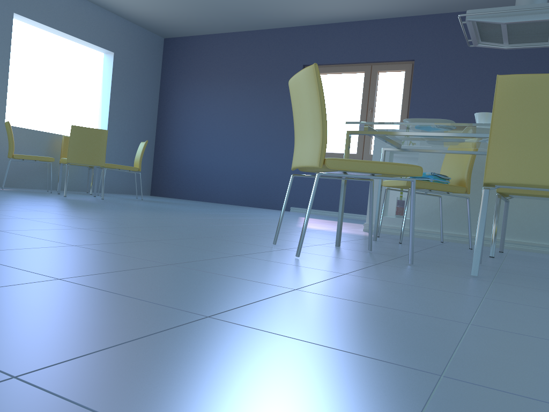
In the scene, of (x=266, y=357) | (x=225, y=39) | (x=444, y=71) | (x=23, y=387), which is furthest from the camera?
(x=225, y=39)

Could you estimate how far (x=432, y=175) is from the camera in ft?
9.41

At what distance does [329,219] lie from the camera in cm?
526

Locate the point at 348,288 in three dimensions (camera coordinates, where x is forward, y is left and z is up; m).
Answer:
(1.22, -0.19, -0.21)

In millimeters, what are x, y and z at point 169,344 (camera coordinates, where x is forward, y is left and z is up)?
(663, 147, -193)

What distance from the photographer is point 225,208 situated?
17.4ft

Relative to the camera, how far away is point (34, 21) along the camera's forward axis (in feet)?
18.5

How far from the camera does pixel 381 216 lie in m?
3.14

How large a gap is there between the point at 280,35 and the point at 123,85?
7.76 feet

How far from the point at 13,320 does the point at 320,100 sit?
50.0 inches

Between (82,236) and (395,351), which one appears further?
(82,236)

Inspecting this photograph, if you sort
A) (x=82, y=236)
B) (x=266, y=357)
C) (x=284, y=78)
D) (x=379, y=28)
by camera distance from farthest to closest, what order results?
(x=284, y=78) → (x=379, y=28) → (x=82, y=236) → (x=266, y=357)

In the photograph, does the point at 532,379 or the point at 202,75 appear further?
the point at 202,75

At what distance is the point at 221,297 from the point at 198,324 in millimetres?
206

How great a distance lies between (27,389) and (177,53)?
7.48 metres

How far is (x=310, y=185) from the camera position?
20.6ft

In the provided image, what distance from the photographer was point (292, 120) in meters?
6.43

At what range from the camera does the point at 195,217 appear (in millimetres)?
3386

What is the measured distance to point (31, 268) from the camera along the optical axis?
3.57 ft

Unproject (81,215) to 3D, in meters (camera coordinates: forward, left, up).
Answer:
(2.66, 1.08, -0.05)

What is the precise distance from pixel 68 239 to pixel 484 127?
5.50 feet

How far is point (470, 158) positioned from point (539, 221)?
0.73 m

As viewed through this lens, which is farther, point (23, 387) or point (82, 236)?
point (82, 236)
